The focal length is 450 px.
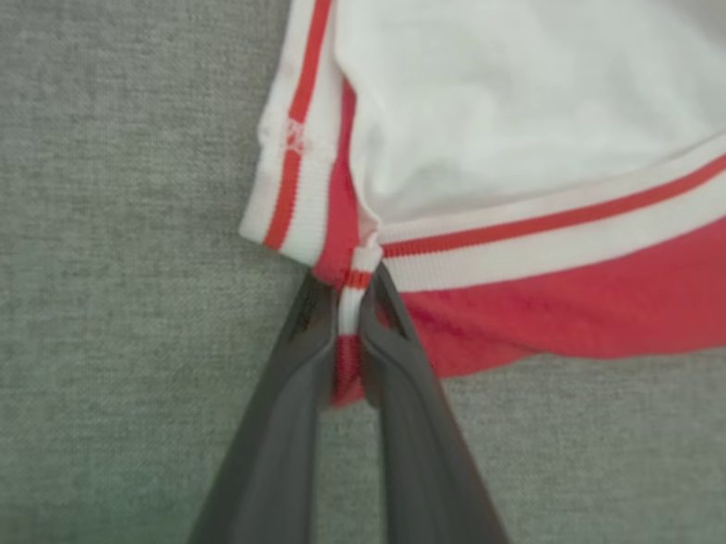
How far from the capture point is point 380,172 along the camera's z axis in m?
0.098

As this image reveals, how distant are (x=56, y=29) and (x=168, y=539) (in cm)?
10.8

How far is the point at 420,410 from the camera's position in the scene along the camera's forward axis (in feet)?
0.233

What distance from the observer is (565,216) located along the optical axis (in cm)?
10.9

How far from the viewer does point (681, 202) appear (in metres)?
0.114

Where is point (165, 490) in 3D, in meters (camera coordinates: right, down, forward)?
(-0.040, 0.045, 0.092)

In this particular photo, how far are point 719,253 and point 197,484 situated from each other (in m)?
0.135

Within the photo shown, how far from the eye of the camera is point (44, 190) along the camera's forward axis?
8.5 cm

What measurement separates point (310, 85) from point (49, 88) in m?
0.054

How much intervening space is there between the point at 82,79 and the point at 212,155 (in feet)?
0.100

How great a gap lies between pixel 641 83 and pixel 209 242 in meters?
0.110

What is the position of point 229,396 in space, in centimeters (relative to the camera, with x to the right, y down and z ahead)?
(-2.8, 2.6, 9.4)

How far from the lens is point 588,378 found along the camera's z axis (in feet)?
0.365

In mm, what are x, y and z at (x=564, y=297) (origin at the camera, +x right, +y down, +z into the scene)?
(47, 6, 109)

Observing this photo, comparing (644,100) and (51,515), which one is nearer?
(51,515)

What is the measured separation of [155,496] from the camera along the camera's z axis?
0.301 ft

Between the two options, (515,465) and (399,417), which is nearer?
(399,417)

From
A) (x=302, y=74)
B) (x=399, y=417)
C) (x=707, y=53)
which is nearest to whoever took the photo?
(x=399, y=417)

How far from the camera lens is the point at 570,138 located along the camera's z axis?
108mm

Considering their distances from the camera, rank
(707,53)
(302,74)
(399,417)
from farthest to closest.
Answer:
1. (707,53)
2. (302,74)
3. (399,417)

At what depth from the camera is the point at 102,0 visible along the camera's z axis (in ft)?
0.282

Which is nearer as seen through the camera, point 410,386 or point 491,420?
point 410,386

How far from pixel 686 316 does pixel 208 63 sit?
5.04 inches
